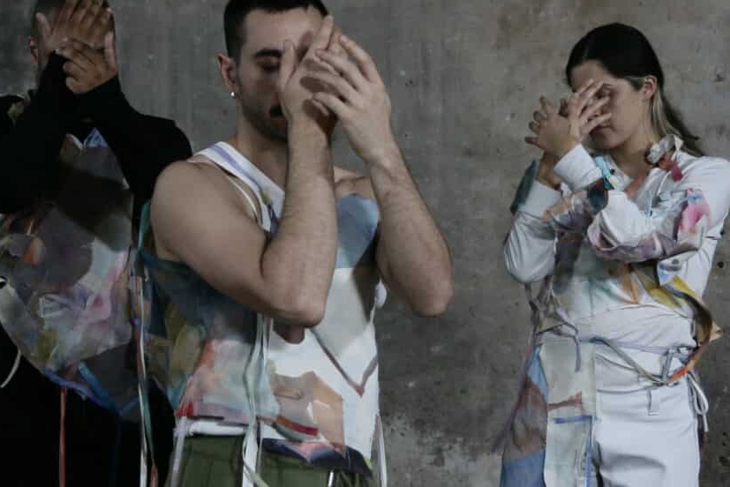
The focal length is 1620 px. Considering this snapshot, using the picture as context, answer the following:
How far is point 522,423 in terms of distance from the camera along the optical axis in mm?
3232

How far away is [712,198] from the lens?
10.4ft

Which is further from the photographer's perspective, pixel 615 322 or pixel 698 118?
pixel 698 118

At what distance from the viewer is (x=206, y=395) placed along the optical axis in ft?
7.10

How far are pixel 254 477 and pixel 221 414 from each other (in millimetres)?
111

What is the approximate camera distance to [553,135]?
301cm

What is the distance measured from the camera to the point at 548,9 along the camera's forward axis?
5.03m

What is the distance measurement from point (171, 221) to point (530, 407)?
130cm

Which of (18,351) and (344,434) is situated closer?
(344,434)

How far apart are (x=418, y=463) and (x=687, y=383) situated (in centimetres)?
224

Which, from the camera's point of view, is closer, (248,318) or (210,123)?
(248,318)

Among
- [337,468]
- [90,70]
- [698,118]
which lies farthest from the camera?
[698,118]

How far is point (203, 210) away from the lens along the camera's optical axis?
6.89 ft

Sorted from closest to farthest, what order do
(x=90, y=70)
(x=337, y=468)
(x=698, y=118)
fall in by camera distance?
(x=337, y=468)
(x=90, y=70)
(x=698, y=118)

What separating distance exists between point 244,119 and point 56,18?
0.75 m

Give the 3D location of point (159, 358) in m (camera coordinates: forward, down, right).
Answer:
(2.35, 0.17, -0.30)

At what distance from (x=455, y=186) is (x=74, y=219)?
2.42 meters

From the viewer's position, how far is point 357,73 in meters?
2.04

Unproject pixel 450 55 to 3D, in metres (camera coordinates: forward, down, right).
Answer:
(5.19, -0.60, 0.27)

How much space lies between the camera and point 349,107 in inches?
79.8

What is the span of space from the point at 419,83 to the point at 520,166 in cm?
44

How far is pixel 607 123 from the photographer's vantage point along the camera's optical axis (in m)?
3.26

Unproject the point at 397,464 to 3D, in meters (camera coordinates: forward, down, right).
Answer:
(5.36, 0.73, 0.11)
